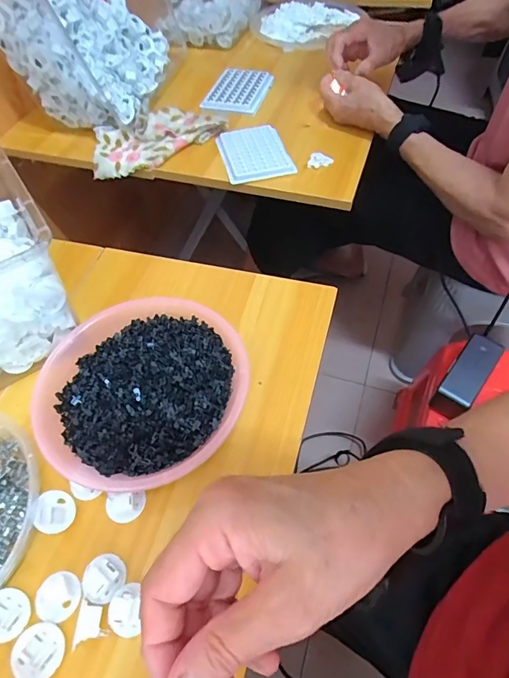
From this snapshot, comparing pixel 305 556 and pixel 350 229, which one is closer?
pixel 305 556

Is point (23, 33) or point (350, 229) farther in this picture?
point (350, 229)

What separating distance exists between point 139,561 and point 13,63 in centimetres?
68.6

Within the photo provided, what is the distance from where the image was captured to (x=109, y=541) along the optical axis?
34.8cm

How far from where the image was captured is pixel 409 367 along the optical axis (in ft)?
3.147

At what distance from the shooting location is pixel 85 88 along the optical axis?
0.622 meters

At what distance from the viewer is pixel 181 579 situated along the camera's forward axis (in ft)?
0.569

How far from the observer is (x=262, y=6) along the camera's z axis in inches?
35.02

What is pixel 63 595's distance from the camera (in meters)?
0.312

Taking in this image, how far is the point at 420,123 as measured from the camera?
59.9 centimetres

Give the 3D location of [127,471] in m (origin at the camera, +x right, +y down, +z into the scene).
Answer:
(-0.104, 0.108, 0.344)

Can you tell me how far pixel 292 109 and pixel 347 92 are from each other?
0.126 meters

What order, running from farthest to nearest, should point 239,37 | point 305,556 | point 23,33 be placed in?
point 239,37, point 23,33, point 305,556

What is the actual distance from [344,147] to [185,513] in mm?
576

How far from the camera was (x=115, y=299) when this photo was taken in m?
0.530

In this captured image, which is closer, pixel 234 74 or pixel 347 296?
pixel 234 74

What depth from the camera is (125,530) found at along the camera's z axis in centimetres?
35.3

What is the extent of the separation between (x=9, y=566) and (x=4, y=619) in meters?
0.039

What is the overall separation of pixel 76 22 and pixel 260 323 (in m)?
0.604

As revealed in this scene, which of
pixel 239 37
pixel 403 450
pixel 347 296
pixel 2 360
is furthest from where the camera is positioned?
pixel 347 296

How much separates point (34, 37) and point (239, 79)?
12.52 inches

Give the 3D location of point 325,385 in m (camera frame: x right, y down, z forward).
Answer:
(0.163, 0.108, 0.965)

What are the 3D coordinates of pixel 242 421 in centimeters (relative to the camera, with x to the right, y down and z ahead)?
(-1.1, 7.7, 38.8)
